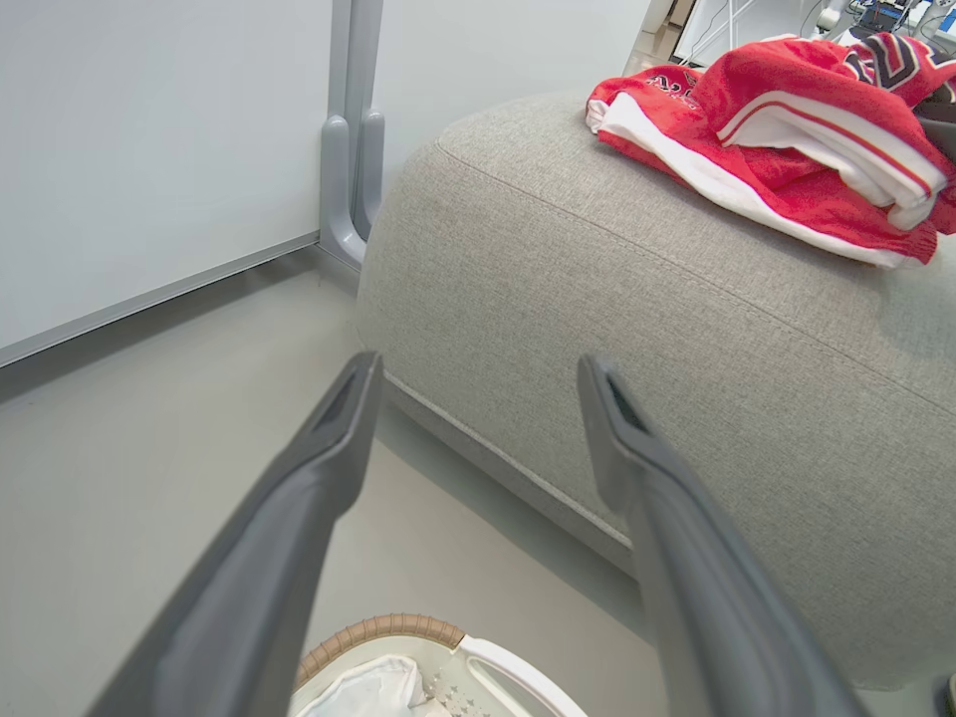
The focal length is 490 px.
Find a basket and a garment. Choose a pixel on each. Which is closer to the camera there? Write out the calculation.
Basket: pixel (453, 658), depth: about 28.0 cm
Garment: pixel (786, 130), depth: about 30.9 cm
Depths: 28.0 < 30.9
Closer to the camera: basket
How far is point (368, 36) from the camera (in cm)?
57.5
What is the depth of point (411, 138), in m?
0.74
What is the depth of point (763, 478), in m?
0.30
